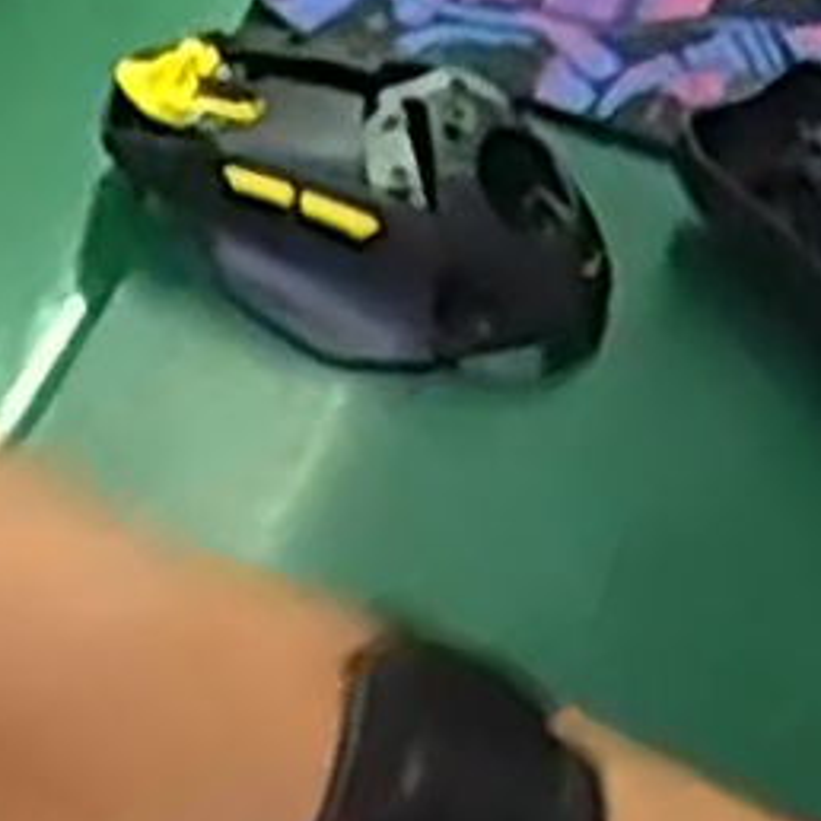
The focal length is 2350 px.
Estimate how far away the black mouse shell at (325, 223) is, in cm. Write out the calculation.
Edges: (109, 161), (609, 254)
Physical span ≈ 11.2 cm
Span in pixels = √((609 − 109)² + (254 − 161)²) = 509 px
Depth = focal length × physical span / span in pixels = 2350 × 11.2 / 509 = 51.7 cm
